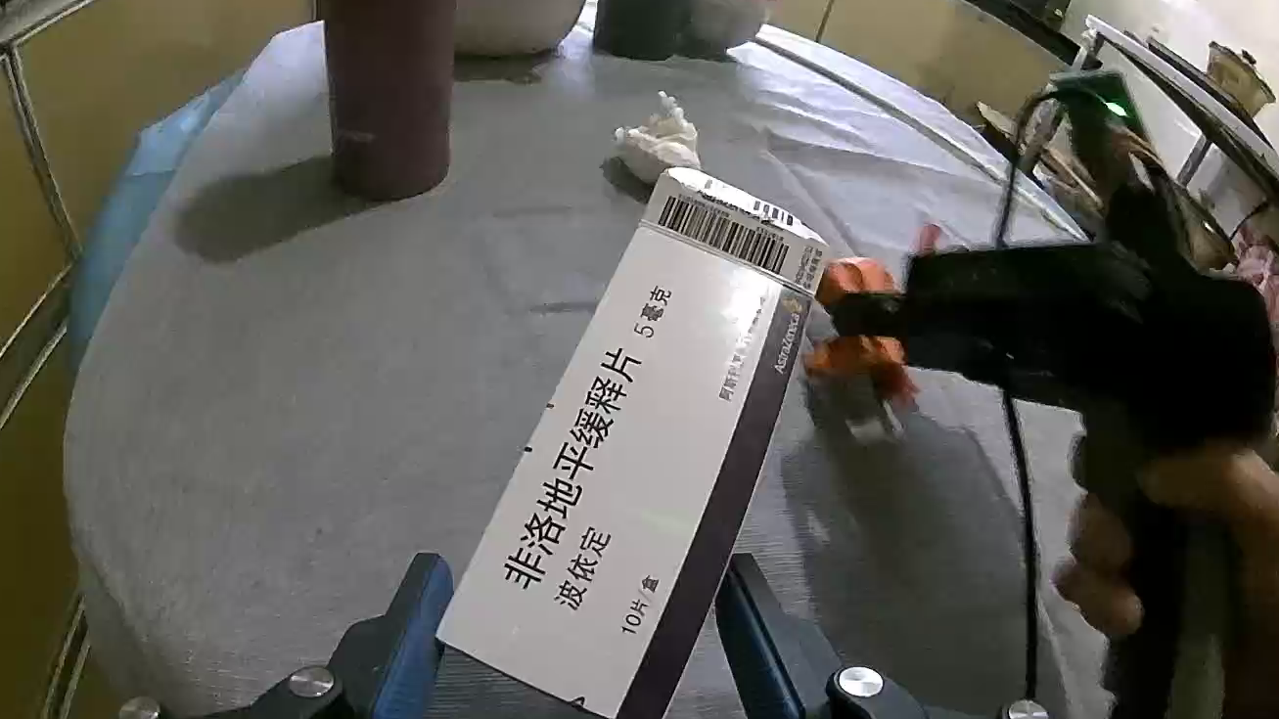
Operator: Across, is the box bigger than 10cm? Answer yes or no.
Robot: No
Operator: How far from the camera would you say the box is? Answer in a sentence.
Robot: The range from the camera to the box is 10.2cm.
